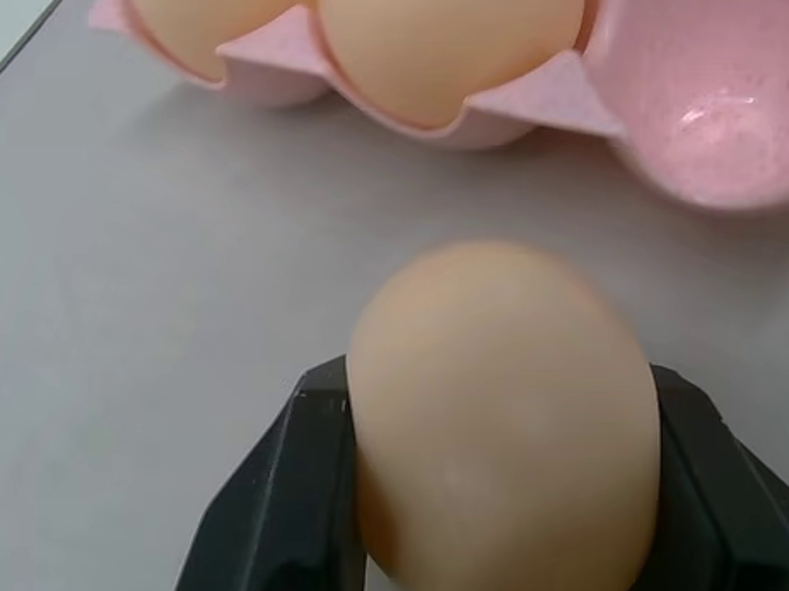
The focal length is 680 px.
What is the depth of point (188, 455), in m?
0.110
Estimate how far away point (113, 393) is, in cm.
11.9
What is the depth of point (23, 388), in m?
0.124
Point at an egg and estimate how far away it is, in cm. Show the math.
Pixel: (506, 412)
Edges: (357, 455), (658, 433)
Span in the image = sqrt((658 - 357)**2 + (455 - 433)**2) = 302 px
Physical span ~ 3.3 cm
Depth = focal length * physical span / span in the image = 680 * 3.3 / 302 = 7.4 cm
